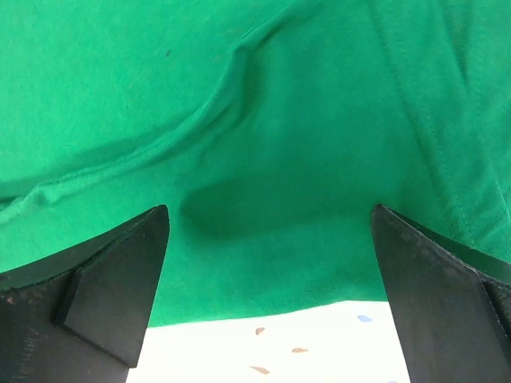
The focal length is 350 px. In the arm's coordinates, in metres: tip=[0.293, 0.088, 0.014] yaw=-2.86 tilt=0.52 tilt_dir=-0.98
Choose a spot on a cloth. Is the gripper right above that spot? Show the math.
Cloth: pixel (270, 94)
Spot straight below the gripper: (273, 205)
Error right in the picture ≈ -0.002 m
Error up in the picture ≈ 0.048 m
Picture right, in the arm's axes = (cos(yaw), sin(yaw)) = (cos(-2.86), sin(-2.86)) = (-0.961, -0.278)
Picture up, in the arm's axes = (-sin(yaw), cos(yaw)) = (0.278, -0.961)
Move = error right * picture right + error up * picture up = -0.002 * (-0.961, -0.278) + 0.048 * (0.278, -0.961) = (0.015, -0.046) m
Target = tip + move = (0.293, 0.088) + (0.015, -0.046) = (0.308, 0.042) m
Length of the move = sqrt(0.015^2 + (-0.046)^2) = 0.048 m
Lined up (within 0.02 m)? 0.048 >= 0.02, so no
